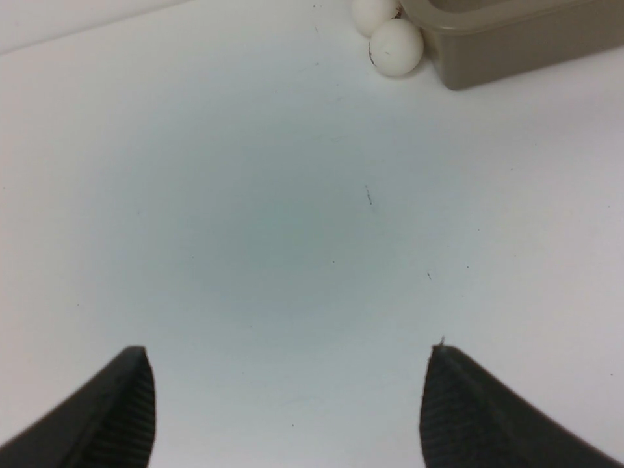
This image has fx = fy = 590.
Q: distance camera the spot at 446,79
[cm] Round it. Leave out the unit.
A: 42
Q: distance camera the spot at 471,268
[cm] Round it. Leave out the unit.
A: 37
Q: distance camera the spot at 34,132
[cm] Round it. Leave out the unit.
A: 47
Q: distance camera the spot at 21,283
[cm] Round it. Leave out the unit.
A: 39
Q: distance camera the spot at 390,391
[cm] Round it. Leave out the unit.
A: 33
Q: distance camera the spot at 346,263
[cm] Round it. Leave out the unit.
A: 38
